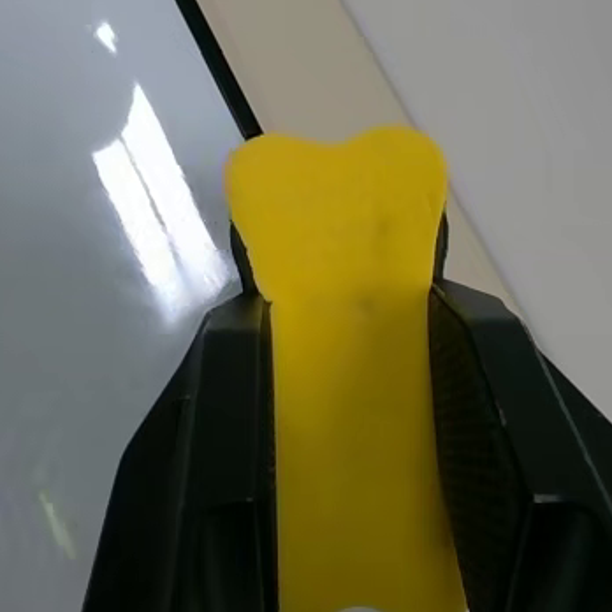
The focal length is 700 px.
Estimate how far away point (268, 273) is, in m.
0.096
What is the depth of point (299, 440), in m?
0.087
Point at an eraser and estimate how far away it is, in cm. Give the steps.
Pixel: (352, 354)
Edge pixels: (333, 143), (369, 608)
Apparent size = √((369 - 333)² + (608 - 143)²) = 466 px
Actual size ≈ 6.3 cm
Depth = focal length × actual size / apparent size = 700 × 6.3 / 466 = 9.5 cm
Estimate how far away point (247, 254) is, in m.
0.098
